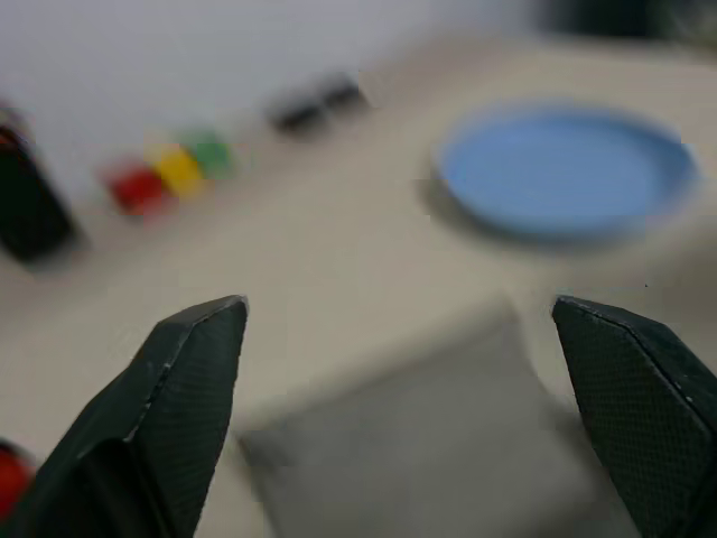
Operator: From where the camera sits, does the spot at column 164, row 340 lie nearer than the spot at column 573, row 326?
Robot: yes
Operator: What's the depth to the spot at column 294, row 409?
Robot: About 9.4 inches.
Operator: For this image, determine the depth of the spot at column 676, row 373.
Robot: I'd estimate 2.6 inches.
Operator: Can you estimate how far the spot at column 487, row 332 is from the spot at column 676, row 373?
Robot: Somewhere around 7.8 inches.
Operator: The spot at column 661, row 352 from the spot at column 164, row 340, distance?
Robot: I'd say 3.1 inches.
